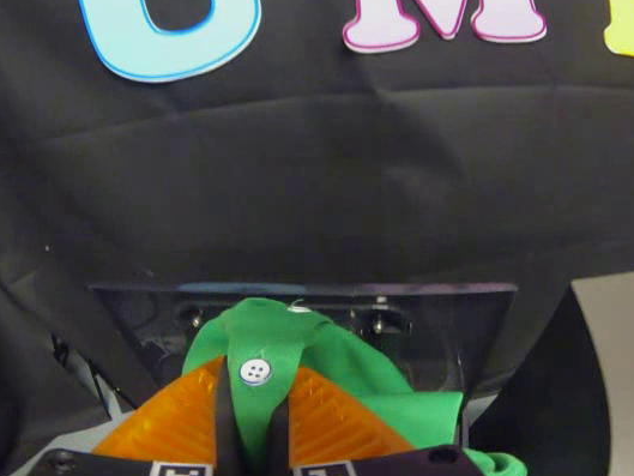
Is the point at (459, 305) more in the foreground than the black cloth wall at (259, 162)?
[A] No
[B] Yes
B

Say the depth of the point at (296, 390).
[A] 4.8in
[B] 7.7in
A

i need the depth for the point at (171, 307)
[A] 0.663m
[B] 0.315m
B

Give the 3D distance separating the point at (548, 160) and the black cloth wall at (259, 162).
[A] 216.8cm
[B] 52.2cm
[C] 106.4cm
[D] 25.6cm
B

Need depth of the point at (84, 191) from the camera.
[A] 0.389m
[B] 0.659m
B

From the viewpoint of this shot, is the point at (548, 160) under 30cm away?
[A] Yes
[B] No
B

